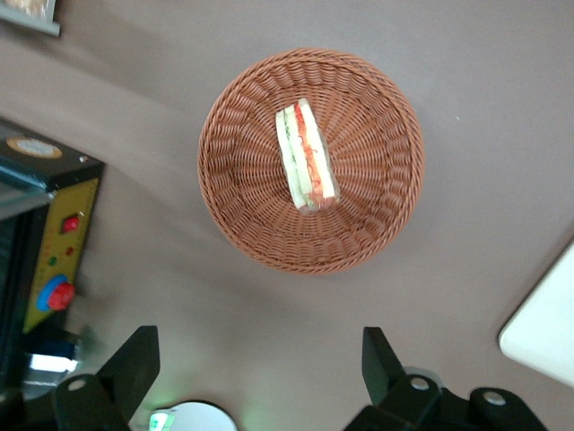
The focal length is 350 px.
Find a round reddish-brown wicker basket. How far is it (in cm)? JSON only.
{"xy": [233, 206], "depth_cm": 50.4}
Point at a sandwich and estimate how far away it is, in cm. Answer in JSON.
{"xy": [307, 158], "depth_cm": 40.5}
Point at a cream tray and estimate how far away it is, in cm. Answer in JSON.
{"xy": [547, 323], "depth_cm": 54.4}
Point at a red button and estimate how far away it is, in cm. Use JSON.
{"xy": [71, 224], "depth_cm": 49.6}
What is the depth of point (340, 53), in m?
0.408
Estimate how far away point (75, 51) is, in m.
0.482
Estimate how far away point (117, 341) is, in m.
0.625
